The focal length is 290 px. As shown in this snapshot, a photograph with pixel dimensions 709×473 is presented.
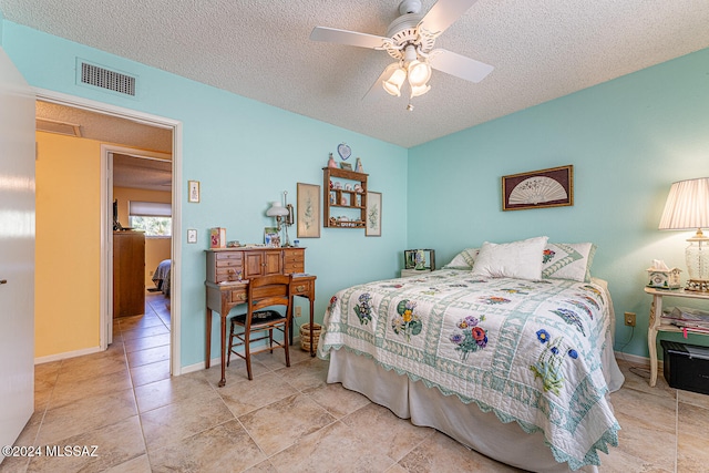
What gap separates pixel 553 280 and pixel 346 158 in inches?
101

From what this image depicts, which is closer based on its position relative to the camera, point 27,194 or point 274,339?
point 27,194

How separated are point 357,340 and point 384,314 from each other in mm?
323

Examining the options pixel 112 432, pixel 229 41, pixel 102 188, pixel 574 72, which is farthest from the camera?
pixel 102 188

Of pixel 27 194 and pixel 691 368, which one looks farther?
pixel 691 368

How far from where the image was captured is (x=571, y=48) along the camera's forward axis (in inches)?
84.6

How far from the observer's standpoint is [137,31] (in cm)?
195

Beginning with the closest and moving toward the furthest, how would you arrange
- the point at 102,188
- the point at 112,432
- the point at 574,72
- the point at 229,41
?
the point at 112,432
the point at 229,41
the point at 574,72
the point at 102,188

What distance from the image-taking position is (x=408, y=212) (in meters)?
4.48

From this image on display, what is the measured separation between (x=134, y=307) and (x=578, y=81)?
20.0 feet

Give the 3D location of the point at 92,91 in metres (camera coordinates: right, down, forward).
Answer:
(-1.90, -1.05, 2.12)

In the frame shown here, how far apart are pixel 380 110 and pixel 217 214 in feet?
6.49

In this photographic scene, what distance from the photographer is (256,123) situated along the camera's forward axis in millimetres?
2930

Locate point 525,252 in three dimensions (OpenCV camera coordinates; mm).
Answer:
(1589, 144, 2711)

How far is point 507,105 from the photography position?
3.10 meters

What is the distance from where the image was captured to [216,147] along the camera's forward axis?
8.81 ft

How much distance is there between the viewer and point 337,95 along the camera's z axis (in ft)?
9.23

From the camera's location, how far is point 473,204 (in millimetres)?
3701

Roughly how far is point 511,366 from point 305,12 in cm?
229

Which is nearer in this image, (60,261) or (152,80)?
(152,80)

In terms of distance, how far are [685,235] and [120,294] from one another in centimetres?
643

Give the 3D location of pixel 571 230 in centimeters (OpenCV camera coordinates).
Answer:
(218, -6, 294)

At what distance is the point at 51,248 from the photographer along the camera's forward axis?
2.81 meters
